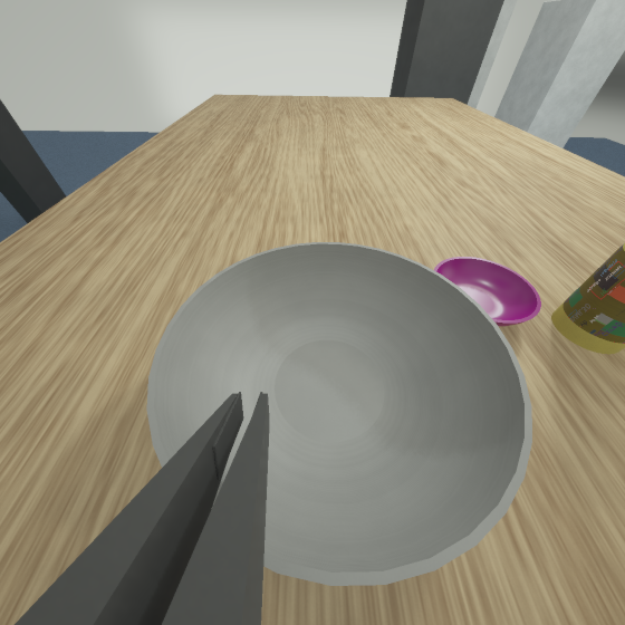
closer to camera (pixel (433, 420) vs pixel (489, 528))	Pixel (489, 528).
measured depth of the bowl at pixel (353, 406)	178 millimetres.
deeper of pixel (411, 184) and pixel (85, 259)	Pixel (411, 184).
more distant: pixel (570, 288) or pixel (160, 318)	Pixel (570, 288).
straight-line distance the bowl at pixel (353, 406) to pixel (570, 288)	274 millimetres.
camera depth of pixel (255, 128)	690 millimetres.
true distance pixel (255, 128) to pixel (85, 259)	594 millimetres.
